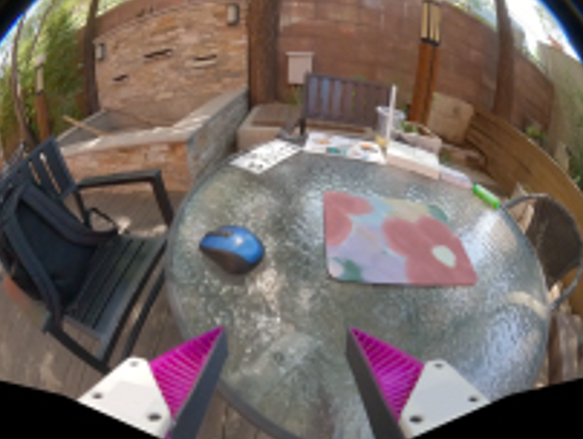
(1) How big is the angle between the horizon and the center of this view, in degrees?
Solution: 39
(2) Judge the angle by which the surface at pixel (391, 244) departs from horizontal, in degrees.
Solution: 0
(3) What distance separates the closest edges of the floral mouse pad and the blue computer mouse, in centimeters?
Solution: 8.7
